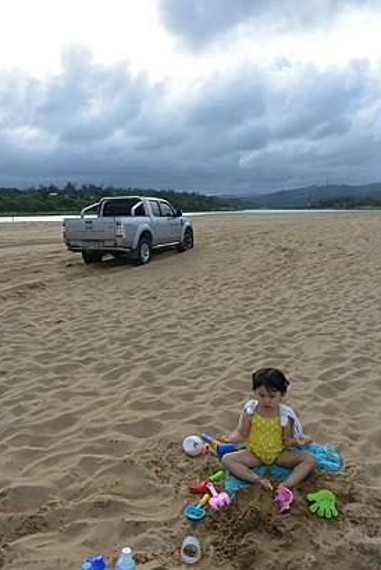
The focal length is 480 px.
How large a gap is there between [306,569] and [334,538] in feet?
1.09

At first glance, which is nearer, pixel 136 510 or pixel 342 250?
pixel 136 510

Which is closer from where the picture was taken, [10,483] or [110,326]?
[10,483]

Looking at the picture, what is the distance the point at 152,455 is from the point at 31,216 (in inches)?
2349

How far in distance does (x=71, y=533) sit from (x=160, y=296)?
674 cm

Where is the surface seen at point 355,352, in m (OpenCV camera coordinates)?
(2.04, 0.84, 6.00)

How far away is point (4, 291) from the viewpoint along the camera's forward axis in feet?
32.4

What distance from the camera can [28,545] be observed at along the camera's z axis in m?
2.77

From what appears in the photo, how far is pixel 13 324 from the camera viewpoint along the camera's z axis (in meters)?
7.50

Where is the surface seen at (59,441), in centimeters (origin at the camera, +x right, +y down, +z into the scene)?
(-108, 129, 394)

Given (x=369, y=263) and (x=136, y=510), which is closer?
(x=136, y=510)

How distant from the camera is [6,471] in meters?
3.51

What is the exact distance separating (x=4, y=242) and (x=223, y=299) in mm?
15416

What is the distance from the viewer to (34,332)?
23.1ft

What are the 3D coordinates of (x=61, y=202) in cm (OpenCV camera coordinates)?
(-1933, -1239, 7249)

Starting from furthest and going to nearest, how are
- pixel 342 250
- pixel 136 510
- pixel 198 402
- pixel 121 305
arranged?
pixel 342 250
pixel 121 305
pixel 198 402
pixel 136 510

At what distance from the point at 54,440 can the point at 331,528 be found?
2253mm

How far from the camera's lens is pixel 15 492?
3.24 meters

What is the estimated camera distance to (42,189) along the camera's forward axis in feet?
252

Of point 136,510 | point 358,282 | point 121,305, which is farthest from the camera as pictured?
point 358,282

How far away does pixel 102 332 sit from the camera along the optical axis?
7.03 meters

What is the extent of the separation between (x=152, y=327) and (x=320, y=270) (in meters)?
6.46

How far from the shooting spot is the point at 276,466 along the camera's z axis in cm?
335
